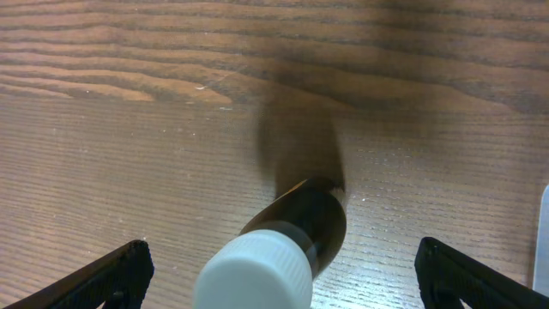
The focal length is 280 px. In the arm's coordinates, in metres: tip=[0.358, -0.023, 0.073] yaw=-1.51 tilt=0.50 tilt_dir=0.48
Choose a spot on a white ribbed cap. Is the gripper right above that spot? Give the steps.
White ribbed cap: at (256, 275)
Spot straight below the gripper: (273, 254)
Error right in the image ~ -0.002 m
Error up in the image ~ -0.002 m
Image right, in the arm's axes = (cos(yaw), sin(yaw)) = (cos(-1.51), sin(-1.51)) = (0.061, -0.998)
Image up, in the arm's axes = (-sin(yaw), cos(yaw)) = (0.998, 0.061)
Move = error right * image right + error up * image up = -0.002 * (0.061, -0.998) + (-0.002) * (0.998, 0.061) = (-0.002, 0.002) m
New position = tip + move = (0.358, -0.023) + (-0.002, 0.002) = (0.356, -0.021) m
Length of the move = sqrt((-0.002)**2 + 0.002**2) = 0.003 m
Lined up (within 0.02 m)? 0.003 < 0.02, so yes
